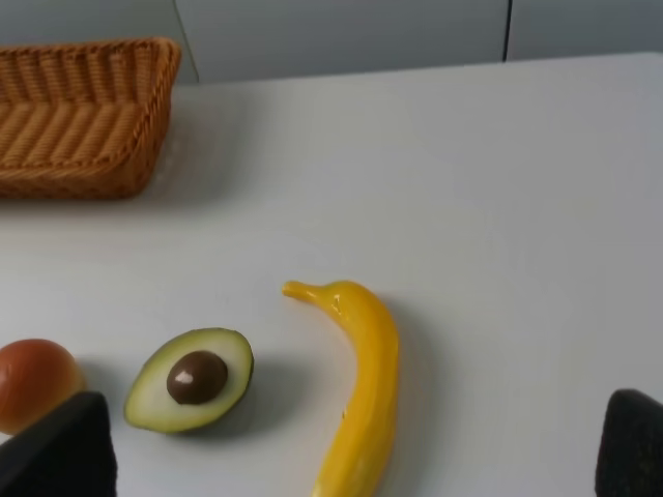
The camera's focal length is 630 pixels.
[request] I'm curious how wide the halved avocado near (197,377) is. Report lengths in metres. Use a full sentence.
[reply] To fit around the halved avocado near (197,377), the fingers should spread 0.085 m.
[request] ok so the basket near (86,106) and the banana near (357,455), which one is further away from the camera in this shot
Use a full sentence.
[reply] From the camera's viewpoint, the farther of the basket near (86,106) and the banana near (357,455) is the basket.
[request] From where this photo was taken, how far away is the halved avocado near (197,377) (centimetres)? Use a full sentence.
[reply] The camera sees the halved avocado near (197,377) at a depth of 40.1 cm.
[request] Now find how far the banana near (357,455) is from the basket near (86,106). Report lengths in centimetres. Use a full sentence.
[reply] A string stretched from the basket near (86,106) to the banana near (357,455) would measure 50.8 cm.
